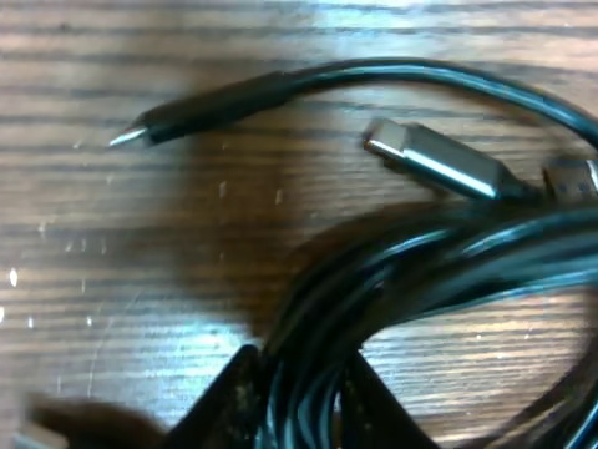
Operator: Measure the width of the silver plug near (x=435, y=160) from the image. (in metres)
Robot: 0.010 m.
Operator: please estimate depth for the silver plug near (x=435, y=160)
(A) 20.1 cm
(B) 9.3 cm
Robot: B
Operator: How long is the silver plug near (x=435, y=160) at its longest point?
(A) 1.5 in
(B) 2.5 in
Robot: A
